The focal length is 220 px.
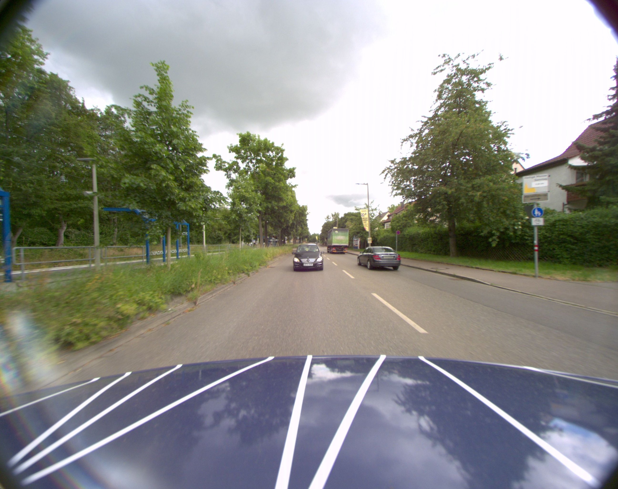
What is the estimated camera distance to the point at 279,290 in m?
7.91

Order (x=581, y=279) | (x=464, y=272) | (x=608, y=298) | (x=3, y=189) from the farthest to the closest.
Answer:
(x=3, y=189), (x=464, y=272), (x=581, y=279), (x=608, y=298)

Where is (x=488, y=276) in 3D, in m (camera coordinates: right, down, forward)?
(8.41, 1.37, 10.23)

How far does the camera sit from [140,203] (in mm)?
6843

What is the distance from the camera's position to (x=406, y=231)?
28.8 m

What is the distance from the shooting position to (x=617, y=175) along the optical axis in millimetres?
10157

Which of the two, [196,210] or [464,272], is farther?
[464,272]

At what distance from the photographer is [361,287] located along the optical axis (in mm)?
8066

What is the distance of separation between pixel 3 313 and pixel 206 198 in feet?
17.0

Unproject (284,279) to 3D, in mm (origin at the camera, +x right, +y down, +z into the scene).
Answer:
(-1259, 1569, 10598)

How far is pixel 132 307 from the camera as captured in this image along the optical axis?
4.30 meters

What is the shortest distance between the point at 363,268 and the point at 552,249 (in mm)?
9624

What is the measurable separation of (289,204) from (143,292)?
19106 millimetres

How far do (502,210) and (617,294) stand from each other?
24.3 feet

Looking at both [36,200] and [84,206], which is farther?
[84,206]

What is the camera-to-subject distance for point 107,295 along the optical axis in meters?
4.34

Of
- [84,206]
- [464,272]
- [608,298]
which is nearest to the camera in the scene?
[608,298]

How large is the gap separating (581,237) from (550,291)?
5805mm

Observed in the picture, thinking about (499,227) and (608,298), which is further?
(499,227)

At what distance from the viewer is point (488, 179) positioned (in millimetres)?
11819

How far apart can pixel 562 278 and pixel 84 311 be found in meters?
14.5

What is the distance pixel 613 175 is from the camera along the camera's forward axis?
10367 millimetres

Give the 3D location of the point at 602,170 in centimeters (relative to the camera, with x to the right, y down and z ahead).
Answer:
(1439, -374, 1069)
